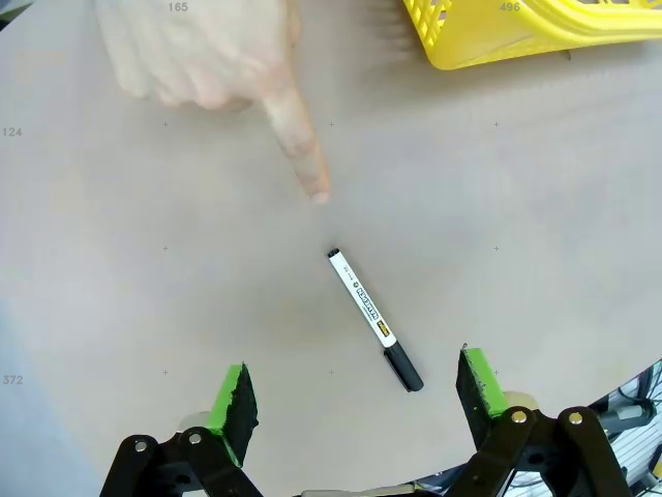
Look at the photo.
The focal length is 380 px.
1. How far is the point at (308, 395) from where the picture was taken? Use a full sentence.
The distance between the lens and the point at (308, 395) is 11.9 in.
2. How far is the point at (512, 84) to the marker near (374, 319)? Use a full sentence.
Measured in 3D, the distance from the point at (512, 84) to the marker near (374, 319) is 8.6 in.
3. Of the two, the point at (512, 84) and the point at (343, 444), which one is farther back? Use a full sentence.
Out of the point at (512, 84) and the point at (343, 444), the one further from the camera is the point at (343, 444).
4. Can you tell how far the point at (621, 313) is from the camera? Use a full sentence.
From the lens, the point at (621, 313) is about 11.5 in away.
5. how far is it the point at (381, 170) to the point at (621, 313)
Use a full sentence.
The vector from the point at (381, 170) to the point at (621, 313) has a length of 11.2 in.
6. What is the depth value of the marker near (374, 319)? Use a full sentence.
The camera is separated from the marker near (374, 319) by 11.2 in.
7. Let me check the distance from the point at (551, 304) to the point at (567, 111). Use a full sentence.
The actual distance between the point at (551, 304) and the point at (567, 111) is close to 6.7 in.
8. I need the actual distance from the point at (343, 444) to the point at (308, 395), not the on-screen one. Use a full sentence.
Going straight from the point at (343, 444) to the point at (308, 395) covers 2.5 in.
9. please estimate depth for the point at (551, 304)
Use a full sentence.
The image puts the point at (551, 304) at a depth of 11.4 in.
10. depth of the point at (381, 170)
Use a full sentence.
In camera coordinates, the point at (381, 170) has a depth of 10.6 in.
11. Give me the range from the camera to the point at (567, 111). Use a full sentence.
The camera is separated from the point at (567, 111) by 10.2 in.
